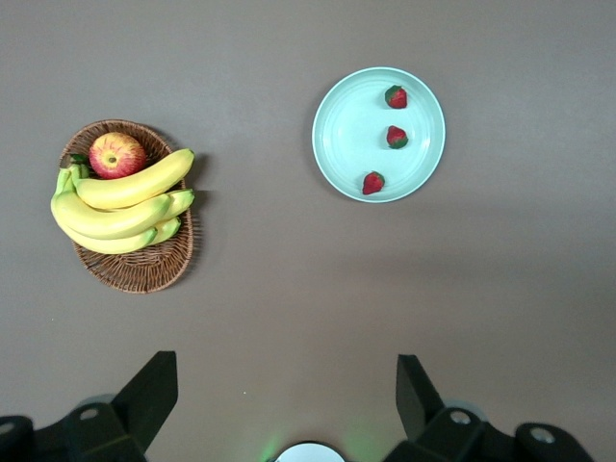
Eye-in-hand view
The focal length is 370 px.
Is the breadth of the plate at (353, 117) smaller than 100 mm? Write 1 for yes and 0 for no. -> 0
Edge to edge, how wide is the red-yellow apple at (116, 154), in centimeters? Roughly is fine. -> 7
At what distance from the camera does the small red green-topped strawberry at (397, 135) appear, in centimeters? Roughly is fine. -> 55
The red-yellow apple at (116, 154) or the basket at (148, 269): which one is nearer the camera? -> red-yellow apple
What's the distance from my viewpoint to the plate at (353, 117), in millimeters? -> 573
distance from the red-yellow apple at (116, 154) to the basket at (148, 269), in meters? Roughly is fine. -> 0.20
